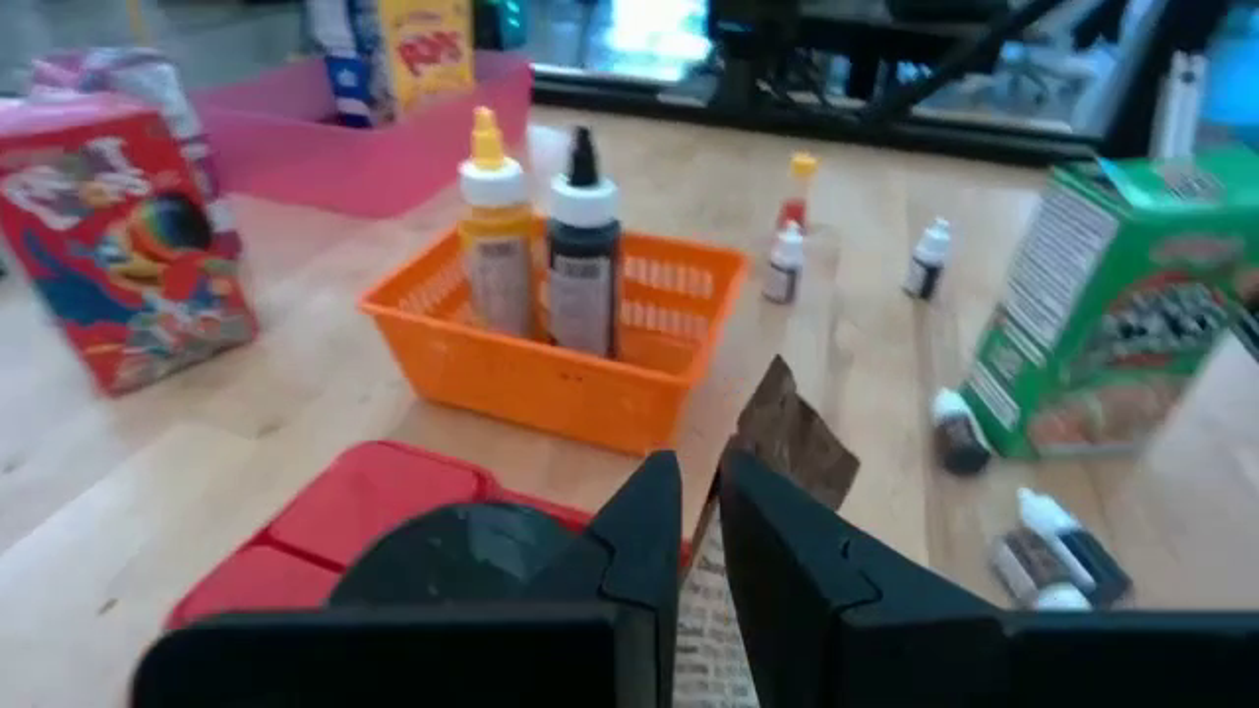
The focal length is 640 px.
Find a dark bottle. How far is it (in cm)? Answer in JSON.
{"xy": [585, 236], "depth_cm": 27.6}
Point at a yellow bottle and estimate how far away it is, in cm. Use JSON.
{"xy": [494, 244], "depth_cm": 29.5}
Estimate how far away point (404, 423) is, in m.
0.294
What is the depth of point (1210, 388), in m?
0.333
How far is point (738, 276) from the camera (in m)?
0.298
